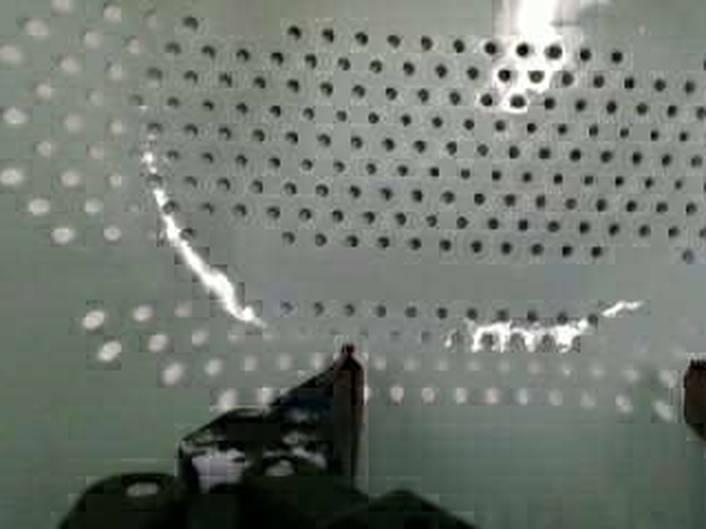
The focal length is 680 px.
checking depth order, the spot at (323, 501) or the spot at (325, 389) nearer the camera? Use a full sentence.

Measured from the camera, the closer of the spot at (323, 501) and the spot at (325, 389) is the spot at (323, 501).

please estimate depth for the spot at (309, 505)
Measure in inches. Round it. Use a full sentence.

The distance from the camera to the spot at (309, 505) is 4 in.

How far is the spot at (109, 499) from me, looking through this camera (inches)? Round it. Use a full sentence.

The range from the camera to the spot at (109, 499) is 4 in.

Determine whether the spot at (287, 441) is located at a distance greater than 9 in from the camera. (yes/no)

No.

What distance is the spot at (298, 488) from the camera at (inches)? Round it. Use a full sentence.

Along the camera's viewing axis, the spot at (298, 488) is 4 in out.

